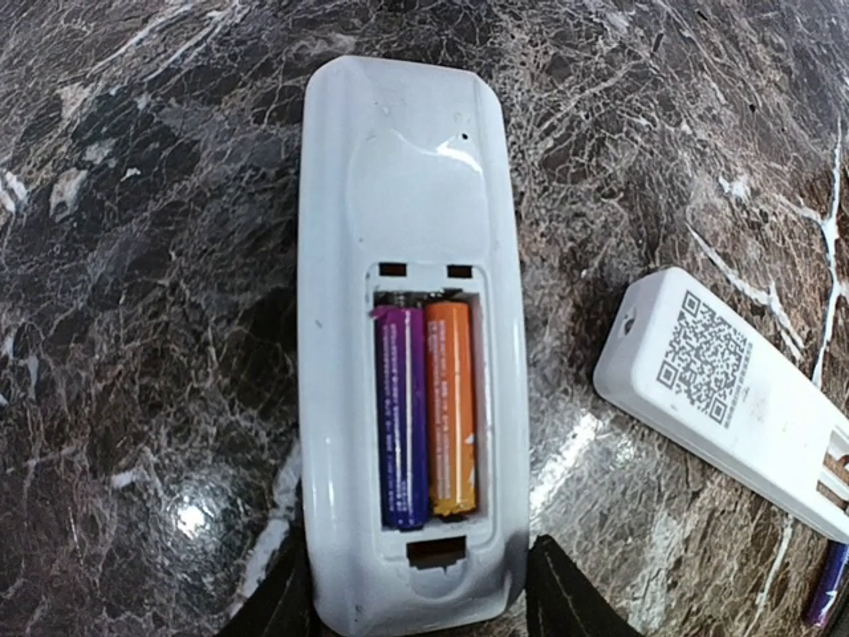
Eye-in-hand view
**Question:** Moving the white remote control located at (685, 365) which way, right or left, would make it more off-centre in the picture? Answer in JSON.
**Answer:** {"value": "right"}

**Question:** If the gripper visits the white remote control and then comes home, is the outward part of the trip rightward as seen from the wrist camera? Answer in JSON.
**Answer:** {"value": "yes"}

